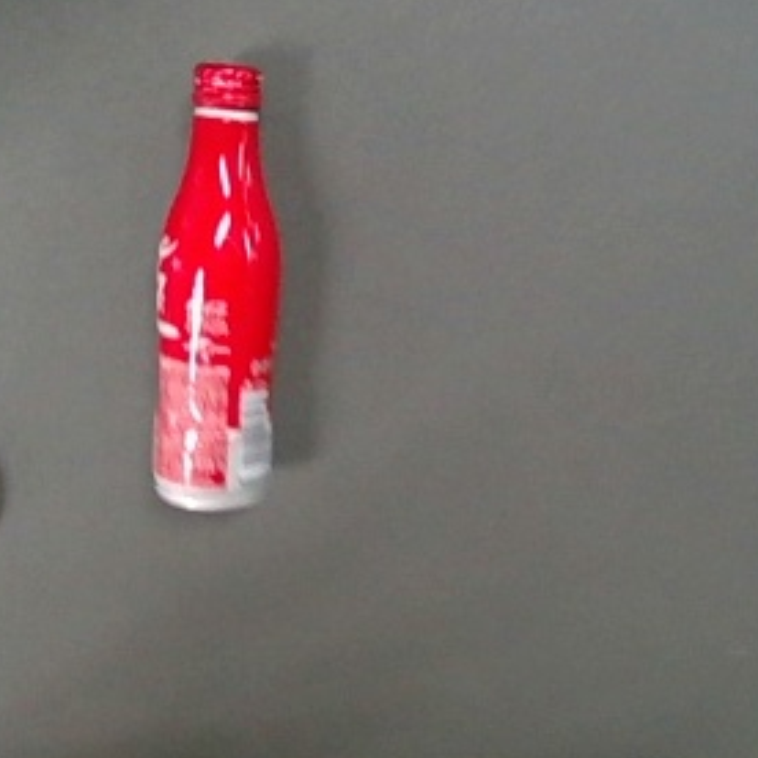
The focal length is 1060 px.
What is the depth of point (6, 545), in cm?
50.8
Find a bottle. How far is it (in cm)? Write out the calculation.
Location: (221, 262)
Endpoints: (214, 509), (221, 65)
Size in the image = √((221 - 214)² + (509 - 65)²) = 444 px
Real size ≈ 18.1 cm
Distance from the camera = focal length · real size / size in the image = 1060 · 18.1 / 444 = 43.2 cm
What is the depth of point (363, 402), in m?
0.497
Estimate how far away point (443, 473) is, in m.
0.509
